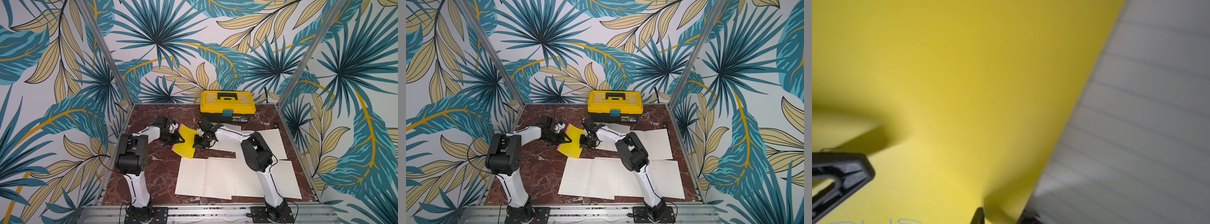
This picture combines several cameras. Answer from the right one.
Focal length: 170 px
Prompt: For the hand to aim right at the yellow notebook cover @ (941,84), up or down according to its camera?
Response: Up

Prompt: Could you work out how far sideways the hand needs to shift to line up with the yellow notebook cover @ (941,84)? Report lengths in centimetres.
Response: 2.2 centimeters to the left

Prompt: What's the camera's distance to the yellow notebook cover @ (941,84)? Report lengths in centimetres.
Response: 6.7 centimeters

